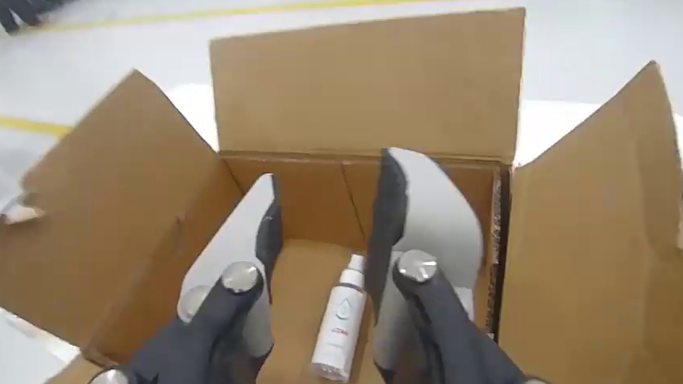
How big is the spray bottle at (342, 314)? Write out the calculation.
Physical size ≈ 13.3 cm
Edge pixels: (328, 379), (356, 254)
Size in pixels = √((356 - 328)² + (379 - 254)²) = 128 px
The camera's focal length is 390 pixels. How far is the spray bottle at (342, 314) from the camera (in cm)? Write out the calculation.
Distance = focal length × physical size / size in pixels = 390 × 13.3 / 128 = 40.5 cm
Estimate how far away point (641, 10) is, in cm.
156.4
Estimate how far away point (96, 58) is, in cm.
270.1
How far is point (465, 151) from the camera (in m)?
0.323
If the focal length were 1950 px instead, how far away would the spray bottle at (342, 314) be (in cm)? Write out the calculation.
Distance = focal length × physical size / size in pixels = 1950 × 13.3 / 128 = 202.6 cm
